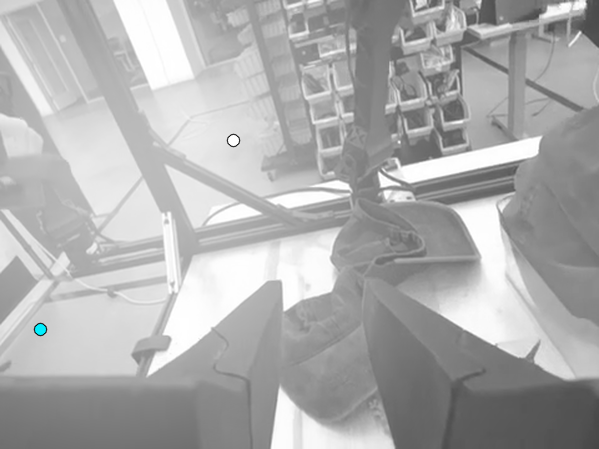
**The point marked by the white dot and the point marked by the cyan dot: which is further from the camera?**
The point marked by the white dot

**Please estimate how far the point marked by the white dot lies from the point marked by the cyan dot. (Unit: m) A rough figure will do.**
2.4 meters

